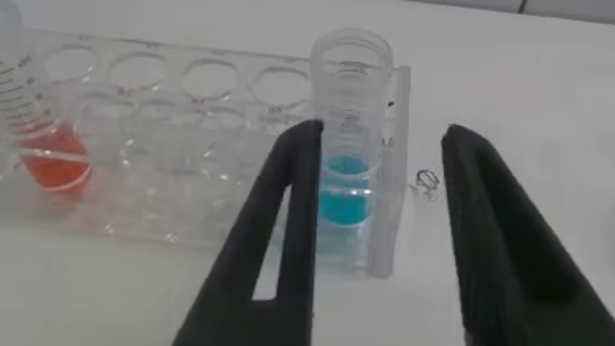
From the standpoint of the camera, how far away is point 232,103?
0.822ft

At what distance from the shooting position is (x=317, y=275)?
267mm

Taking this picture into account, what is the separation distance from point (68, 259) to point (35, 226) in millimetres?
31

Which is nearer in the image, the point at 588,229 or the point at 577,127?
the point at 588,229

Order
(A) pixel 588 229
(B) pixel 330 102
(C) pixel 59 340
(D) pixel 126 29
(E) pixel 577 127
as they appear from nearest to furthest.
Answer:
(B) pixel 330 102
(C) pixel 59 340
(A) pixel 588 229
(E) pixel 577 127
(D) pixel 126 29

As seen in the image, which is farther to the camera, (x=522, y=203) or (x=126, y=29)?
(x=126, y=29)

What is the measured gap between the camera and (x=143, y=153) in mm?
269

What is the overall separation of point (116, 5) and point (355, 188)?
30.1cm

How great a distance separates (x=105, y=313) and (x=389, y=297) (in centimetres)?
13.9

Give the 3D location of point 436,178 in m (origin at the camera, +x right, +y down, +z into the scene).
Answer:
(0.078, 0.003, 0.308)

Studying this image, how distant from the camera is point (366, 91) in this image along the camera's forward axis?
0.189 m

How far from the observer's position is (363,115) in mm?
198

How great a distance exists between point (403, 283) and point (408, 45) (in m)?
0.202

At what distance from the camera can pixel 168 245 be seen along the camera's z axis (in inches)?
11.01

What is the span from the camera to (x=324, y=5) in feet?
1.390

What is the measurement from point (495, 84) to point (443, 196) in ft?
0.374

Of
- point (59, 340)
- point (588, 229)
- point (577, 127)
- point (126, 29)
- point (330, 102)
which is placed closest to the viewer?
point (330, 102)

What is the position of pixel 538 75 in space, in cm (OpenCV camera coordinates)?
(17.1, -7.2, 36.9)

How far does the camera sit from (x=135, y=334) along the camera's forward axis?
24.9 cm

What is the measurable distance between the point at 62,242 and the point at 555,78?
1.119 feet

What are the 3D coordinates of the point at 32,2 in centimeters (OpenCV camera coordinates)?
(-22.3, -13.9, 42.7)

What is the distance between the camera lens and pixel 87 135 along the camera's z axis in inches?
10.03
